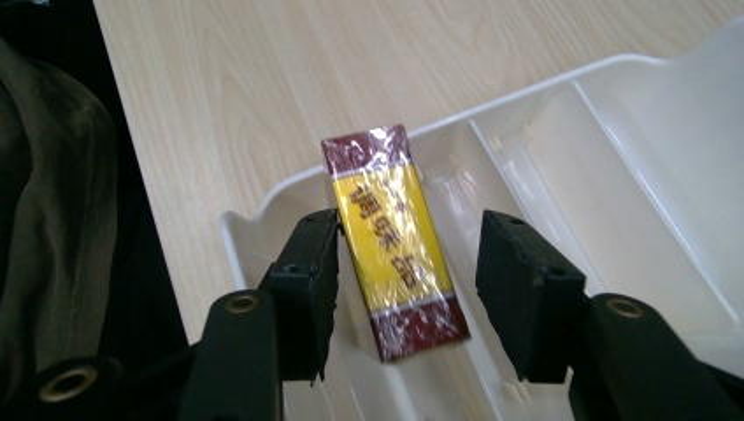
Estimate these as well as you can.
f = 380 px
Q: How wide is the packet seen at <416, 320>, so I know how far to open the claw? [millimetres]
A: It measures about 22 millimetres.
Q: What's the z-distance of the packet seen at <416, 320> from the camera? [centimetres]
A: Roughly 11.4 centimetres from the viewpoint.
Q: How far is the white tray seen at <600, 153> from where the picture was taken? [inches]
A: It's about 8.5 inches away.
